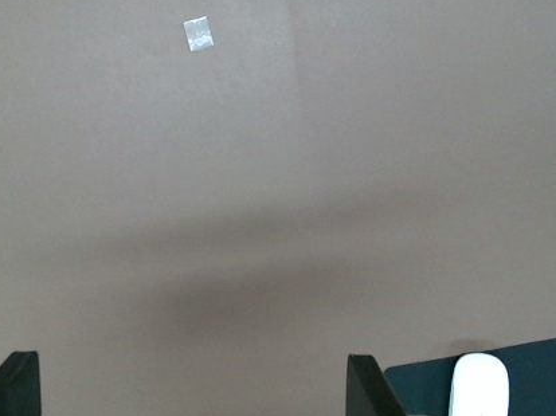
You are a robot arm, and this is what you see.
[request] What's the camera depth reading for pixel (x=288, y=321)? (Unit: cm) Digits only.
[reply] 56.5
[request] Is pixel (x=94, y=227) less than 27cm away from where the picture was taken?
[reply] no
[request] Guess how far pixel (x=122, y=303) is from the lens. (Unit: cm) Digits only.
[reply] 54.7
